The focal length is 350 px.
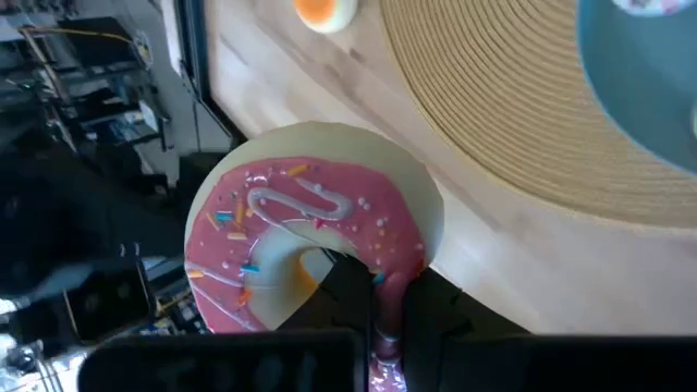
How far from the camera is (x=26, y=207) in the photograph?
0.457 feet

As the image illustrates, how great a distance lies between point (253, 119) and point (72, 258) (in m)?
0.452

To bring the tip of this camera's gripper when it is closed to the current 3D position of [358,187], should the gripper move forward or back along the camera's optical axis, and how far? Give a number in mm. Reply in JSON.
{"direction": "back", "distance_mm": 26}

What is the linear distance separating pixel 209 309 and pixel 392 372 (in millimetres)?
54

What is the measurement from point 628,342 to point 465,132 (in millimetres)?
274

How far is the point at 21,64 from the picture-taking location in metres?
2.509

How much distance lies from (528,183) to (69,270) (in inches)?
11.29

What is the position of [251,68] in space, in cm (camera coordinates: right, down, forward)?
(-14.6, -19.2, 51.2)

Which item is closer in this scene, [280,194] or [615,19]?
[280,194]

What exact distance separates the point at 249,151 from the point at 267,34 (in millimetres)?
415

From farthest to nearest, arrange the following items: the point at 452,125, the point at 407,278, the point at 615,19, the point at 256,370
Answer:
1. the point at 452,125
2. the point at 615,19
3. the point at 407,278
4. the point at 256,370

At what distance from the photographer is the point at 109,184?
152 millimetres

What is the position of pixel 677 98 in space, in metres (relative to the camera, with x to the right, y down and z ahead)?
(0.172, -0.053, 0.184)

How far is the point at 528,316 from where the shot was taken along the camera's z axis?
0.324m

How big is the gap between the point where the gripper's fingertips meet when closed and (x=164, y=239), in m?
0.107

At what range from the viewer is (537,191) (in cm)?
26.7

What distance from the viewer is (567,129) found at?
0.233m

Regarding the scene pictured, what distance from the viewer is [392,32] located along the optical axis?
30.8cm

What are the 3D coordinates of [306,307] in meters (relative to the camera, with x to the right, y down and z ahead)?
(-0.008, 0.020, 0.066)

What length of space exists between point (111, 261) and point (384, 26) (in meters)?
0.273

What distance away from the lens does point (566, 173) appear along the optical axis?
0.246m

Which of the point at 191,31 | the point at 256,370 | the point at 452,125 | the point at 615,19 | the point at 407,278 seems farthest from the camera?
the point at 191,31

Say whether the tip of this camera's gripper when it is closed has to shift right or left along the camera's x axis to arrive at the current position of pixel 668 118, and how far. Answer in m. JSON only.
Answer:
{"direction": "right", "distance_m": 0.161}

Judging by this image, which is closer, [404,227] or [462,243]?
[404,227]

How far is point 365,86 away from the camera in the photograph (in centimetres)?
35.9

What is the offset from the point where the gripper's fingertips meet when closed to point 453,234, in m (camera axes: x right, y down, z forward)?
(0.092, 0.016, 0.242)
